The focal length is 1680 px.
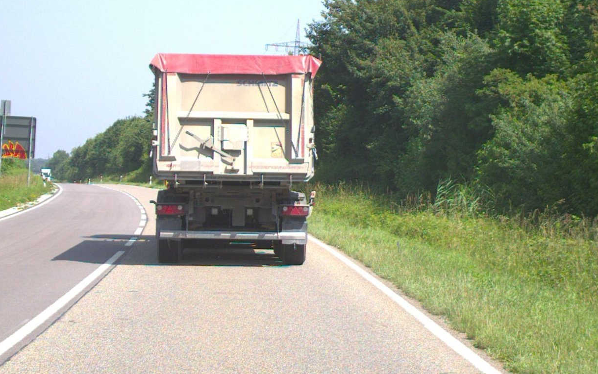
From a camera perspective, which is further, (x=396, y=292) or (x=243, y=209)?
(x=243, y=209)

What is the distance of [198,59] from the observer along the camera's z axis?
1030 inches

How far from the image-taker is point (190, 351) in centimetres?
1433

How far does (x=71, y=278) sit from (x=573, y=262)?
693cm

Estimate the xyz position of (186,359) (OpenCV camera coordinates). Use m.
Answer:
(-0.91, 1.40, 13.67)

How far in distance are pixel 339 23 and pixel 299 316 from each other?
1929 inches

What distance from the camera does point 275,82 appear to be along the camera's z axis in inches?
1031

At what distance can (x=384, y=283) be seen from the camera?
23.5m

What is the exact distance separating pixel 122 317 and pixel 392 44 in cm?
4728

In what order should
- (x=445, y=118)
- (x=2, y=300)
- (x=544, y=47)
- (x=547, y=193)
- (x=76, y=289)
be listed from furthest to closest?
(x=445, y=118), (x=544, y=47), (x=547, y=193), (x=76, y=289), (x=2, y=300)

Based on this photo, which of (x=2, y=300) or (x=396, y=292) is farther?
(x=396, y=292)

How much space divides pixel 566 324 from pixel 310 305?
11.8 feet

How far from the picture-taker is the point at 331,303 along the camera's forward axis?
786 inches

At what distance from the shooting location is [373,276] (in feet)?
82.2

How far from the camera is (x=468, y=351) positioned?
14.7 meters

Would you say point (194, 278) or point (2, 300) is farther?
point (194, 278)

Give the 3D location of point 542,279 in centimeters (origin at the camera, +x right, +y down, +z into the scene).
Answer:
(323, 122, 2241)

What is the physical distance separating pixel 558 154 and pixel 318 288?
656 inches

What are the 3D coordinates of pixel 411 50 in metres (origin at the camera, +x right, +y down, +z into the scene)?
(4.12, -4.98, 61.99)

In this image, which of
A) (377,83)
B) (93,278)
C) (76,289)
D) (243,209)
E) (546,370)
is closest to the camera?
(546,370)

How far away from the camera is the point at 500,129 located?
1872 inches

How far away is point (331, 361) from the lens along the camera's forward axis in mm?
13658

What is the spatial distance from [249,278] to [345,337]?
28.1ft
